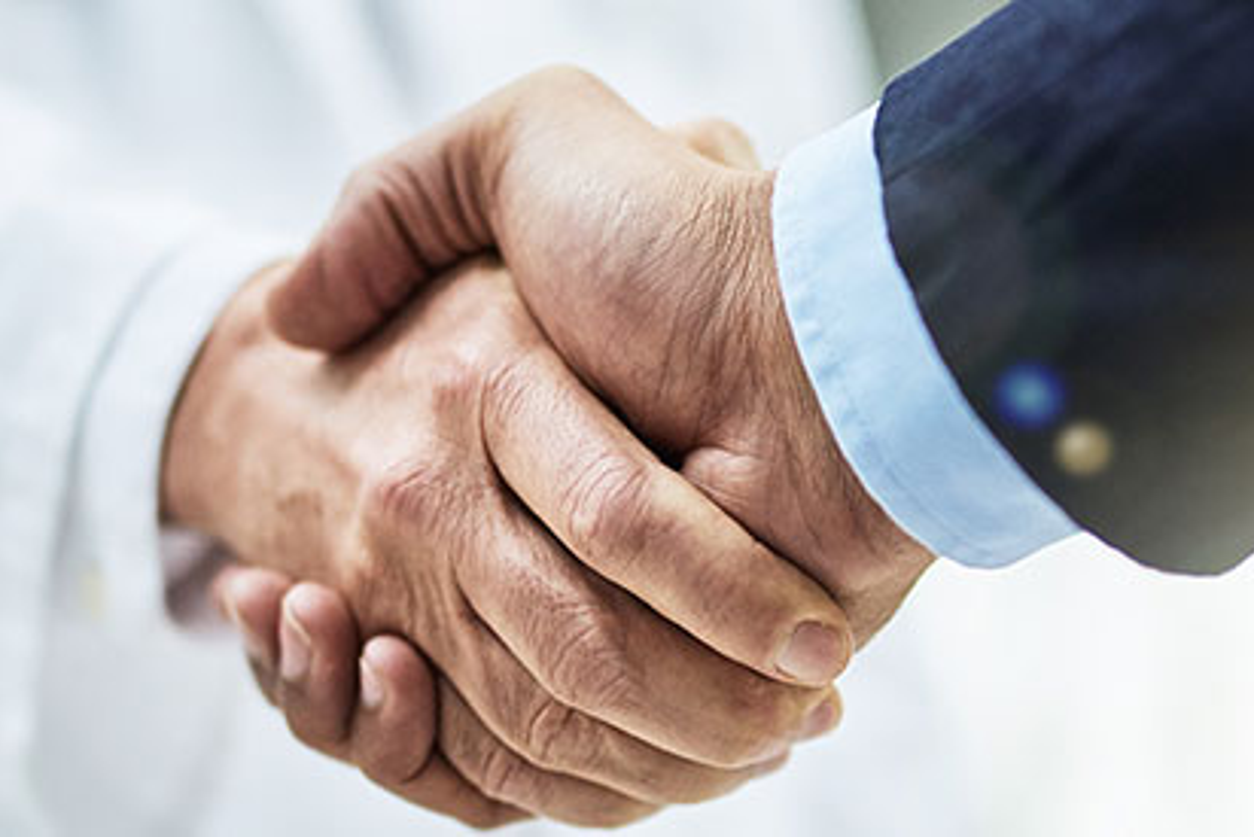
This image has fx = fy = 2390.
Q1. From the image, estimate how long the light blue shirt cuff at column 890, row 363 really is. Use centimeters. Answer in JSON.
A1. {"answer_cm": 9.2}

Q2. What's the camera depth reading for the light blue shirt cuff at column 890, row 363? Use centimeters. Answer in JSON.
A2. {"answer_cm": 47.7}

